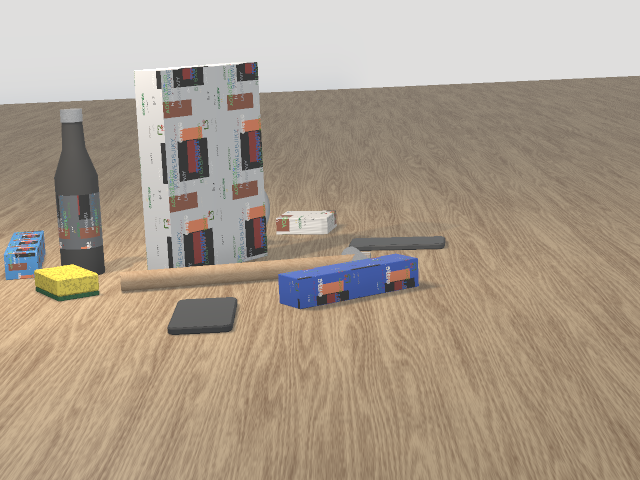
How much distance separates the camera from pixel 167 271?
65.01 inches

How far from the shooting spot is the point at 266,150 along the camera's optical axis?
3400 millimetres

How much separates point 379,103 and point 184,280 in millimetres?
3491

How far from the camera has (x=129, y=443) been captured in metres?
1.045

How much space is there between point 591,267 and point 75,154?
0.713m

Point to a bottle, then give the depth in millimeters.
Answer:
(78, 199), 1740 millimeters

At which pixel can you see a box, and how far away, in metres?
(24, 255), 1.763 metres

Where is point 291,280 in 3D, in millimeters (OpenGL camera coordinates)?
(-34, -48, -1510)

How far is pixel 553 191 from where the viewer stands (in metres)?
2.385

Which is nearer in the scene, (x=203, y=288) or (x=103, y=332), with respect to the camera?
(x=103, y=332)

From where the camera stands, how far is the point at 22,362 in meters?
1.318

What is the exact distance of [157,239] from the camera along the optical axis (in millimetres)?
1716

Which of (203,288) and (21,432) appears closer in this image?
(21,432)

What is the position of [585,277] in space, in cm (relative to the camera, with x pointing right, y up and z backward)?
(33.7, -4.8, -160.9)

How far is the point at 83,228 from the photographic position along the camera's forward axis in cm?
174.8

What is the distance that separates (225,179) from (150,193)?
118mm

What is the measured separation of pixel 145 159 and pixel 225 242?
17.0 cm

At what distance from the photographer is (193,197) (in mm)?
1727
